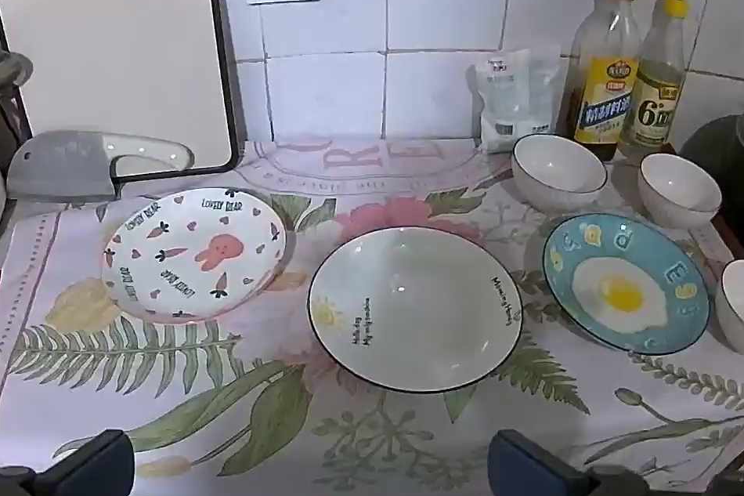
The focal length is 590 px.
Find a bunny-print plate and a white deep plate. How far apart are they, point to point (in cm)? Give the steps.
Bunny-print plate: at (196, 252), depth ~ 63.7 cm
White deep plate: at (414, 309), depth ~ 55.7 cm
Gap in the image plane ~ 23.1 cm
Depth gap = 63.7 - 55.7 = 8.0 cm
Straight-line distance = sqrt(gap in the image plane**2 + depth gap**2) = sqrt(23.1**2 + 8.0**2) = 24.4 cm
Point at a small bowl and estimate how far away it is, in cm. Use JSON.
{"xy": [558, 175], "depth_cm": 66.3}
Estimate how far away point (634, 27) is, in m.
0.582
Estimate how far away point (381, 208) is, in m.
0.665
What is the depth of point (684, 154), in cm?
77.1
